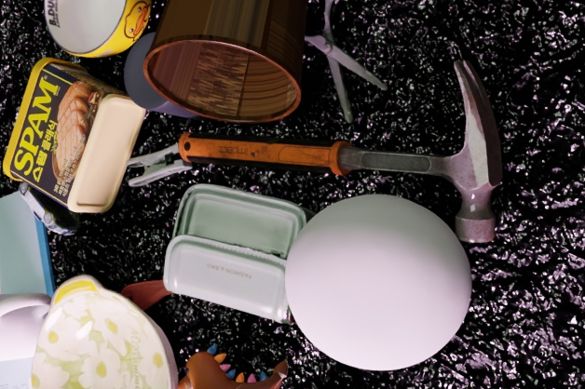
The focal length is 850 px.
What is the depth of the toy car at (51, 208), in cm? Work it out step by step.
Endpoints: (18, 187), (79, 228)
Physical size ≈ 8.0 cm
Size in the image = √((79 - 18)² + (228 - 187)²) = 73 px
Distance = focal length · physical size / size in the image = 850 · 8.0 / 73 = 93.2 cm
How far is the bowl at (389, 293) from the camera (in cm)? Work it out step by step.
Endpoints: (285, 281), (472, 281)
Physical size ≈ 14.7 cm
Size in the image = 472 - 285 = 187 px
Distance = focal length · physical size / size in the image = 850 · 14.7 / 187 = 66.8 cm
